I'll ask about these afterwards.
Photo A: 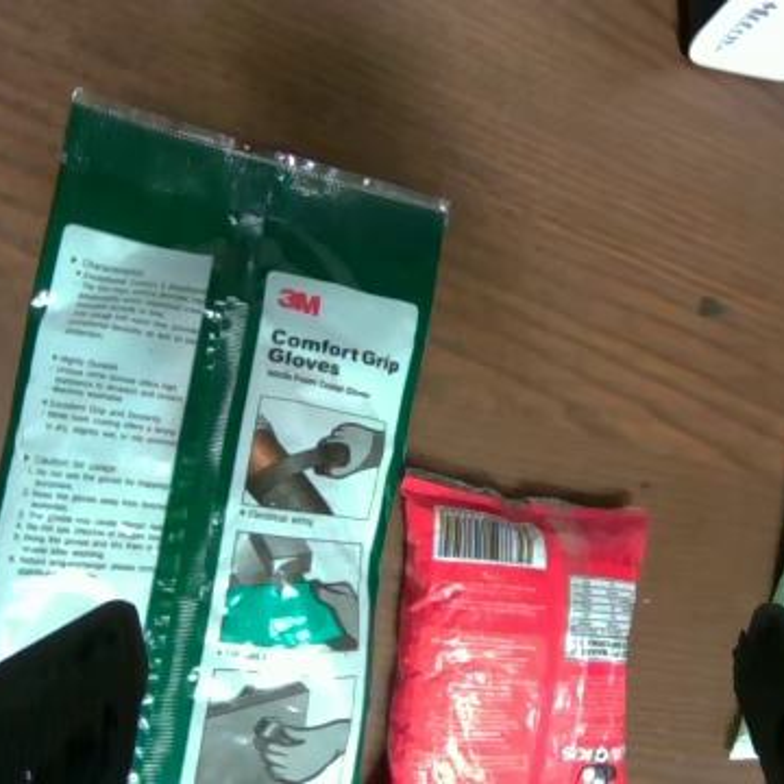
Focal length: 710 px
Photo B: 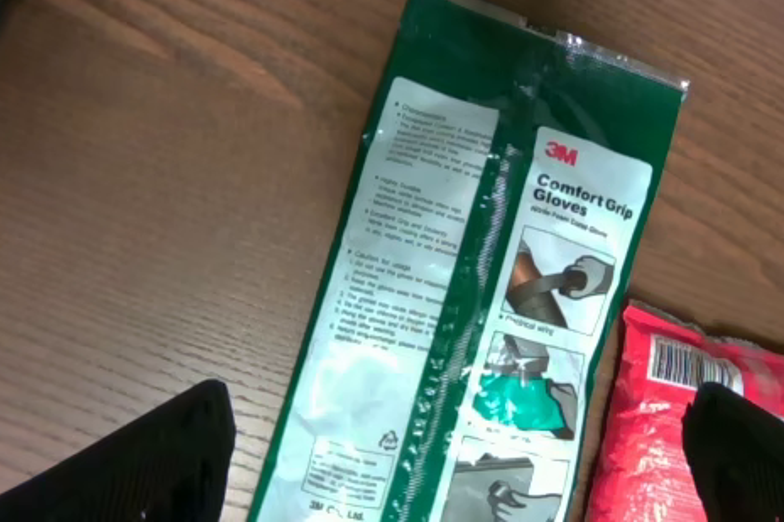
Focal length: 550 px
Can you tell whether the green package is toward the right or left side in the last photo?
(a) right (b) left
a

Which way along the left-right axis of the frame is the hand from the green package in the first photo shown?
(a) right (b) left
a

